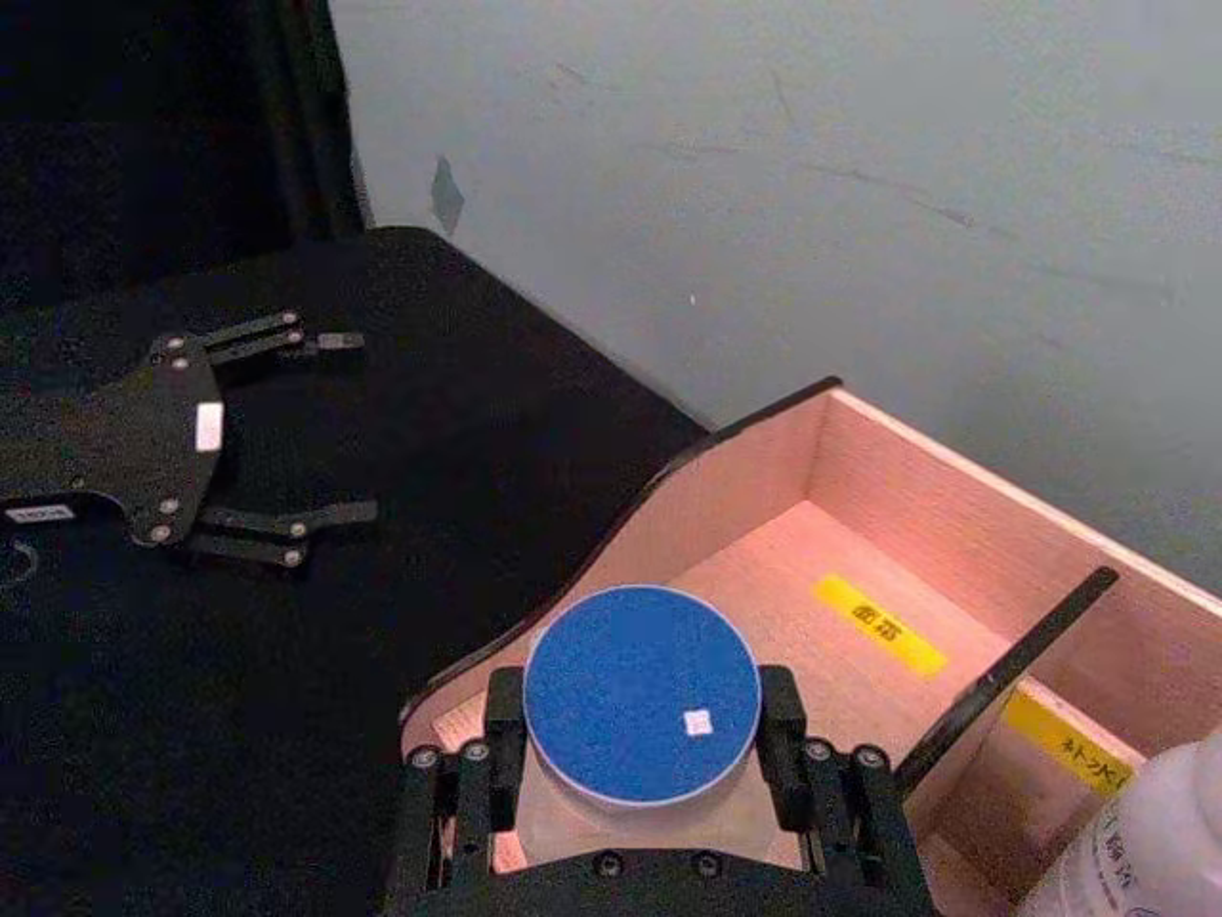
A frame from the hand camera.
**The thin black divider is how far from the camera (cm)? Reply in plain English.**
Maybe 18.8 centimetres.

**I'm curious how wide the lid is. Answer in cm. Reply in plain English.**
4.5 centimetres or so.

